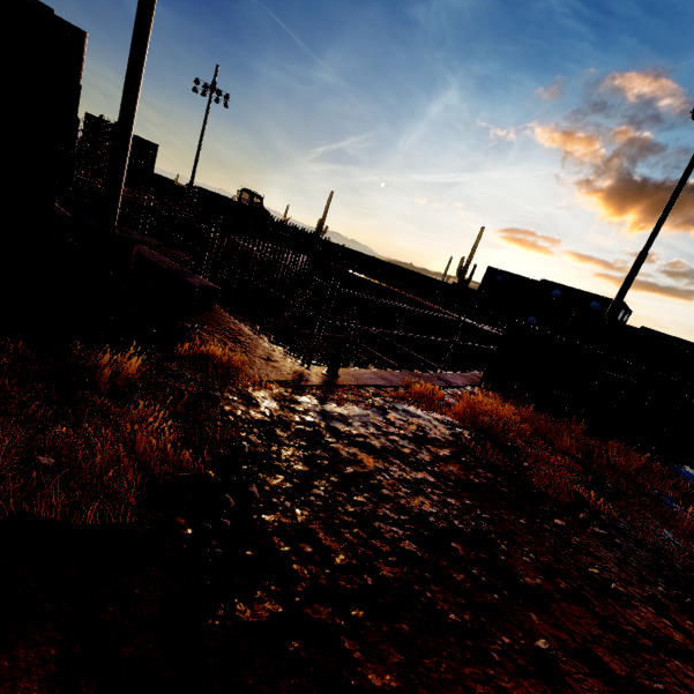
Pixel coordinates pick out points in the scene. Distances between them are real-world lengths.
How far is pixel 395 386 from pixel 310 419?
8.64 ft

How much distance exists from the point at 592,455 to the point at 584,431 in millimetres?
1443

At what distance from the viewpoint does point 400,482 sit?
348 centimetres

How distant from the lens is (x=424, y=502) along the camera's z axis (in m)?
3.29

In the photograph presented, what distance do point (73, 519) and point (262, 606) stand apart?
1.09m

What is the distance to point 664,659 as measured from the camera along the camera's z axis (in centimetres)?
252

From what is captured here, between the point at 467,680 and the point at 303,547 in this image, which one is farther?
the point at 303,547

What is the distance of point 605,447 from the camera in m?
7.14

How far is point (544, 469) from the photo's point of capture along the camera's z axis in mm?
4878

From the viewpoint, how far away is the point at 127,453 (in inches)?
98.3

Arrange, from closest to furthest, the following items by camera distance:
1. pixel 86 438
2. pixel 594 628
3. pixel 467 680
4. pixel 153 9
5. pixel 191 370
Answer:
pixel 467 680, pixel 86 438, pixel 594 628, pixel 191 370, pixel 153 9

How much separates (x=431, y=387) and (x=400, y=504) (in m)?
3.81

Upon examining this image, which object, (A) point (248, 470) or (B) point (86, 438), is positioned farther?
(A) point (248, 470)

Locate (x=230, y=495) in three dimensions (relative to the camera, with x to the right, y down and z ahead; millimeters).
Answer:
(-813, 1038, 2558)

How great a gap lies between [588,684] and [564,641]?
250 mm

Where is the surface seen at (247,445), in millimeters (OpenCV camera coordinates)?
(-823, 814, 3046)

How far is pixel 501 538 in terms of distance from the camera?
3.18 metres

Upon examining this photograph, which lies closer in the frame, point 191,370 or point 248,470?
point 248,470

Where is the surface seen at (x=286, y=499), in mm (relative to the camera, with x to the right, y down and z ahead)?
(-447, 1131, 2720)

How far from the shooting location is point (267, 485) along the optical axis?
9.15 feet

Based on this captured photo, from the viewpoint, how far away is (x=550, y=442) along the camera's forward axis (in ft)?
20.7

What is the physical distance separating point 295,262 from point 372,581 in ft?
125

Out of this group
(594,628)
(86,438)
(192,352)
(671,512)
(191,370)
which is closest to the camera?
(86,438)
